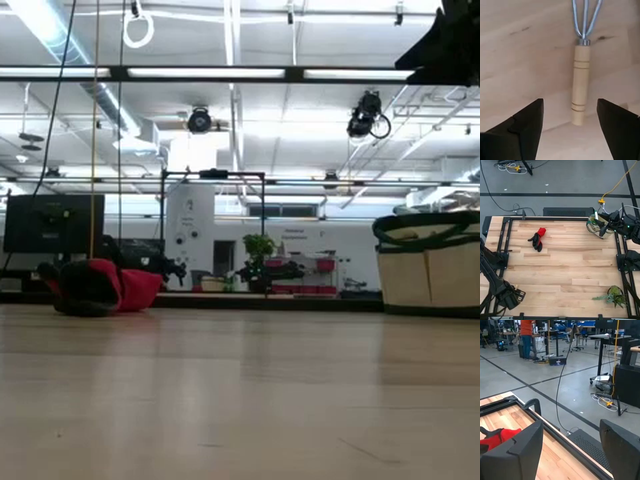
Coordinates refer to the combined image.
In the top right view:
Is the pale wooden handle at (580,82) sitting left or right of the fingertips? Right
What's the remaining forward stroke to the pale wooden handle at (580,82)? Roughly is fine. About 0.06 m
